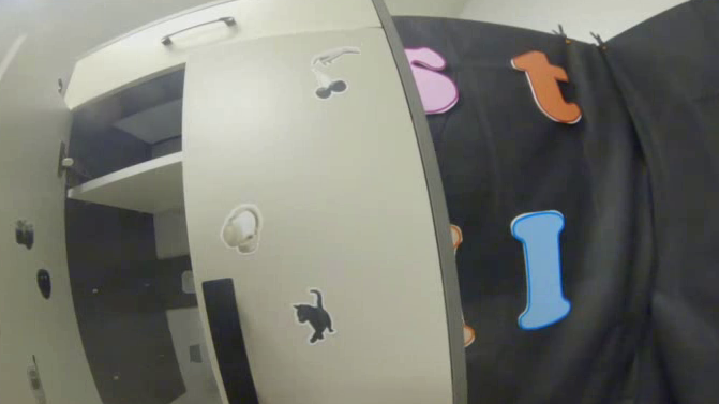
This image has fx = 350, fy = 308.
Range to the spot at pixel 95,184? Tell me briefly. Around 401 millimeters.
Distance, the spot at pixel 329,370 to the spot at pixel 95,184? Tell me briefly. Roughly 443 millimeters.
Which is the more distant of the spot at pixel 150,108 and the spot at pixel 407,160? Tell me briefly. The farther one is the spot at pixel 150,108.
Which is nearer in depth, the spot at pixel 496,62 or the spot at pixel 111,198? Tell me briefly. The spot at pixel 111,198, I think.
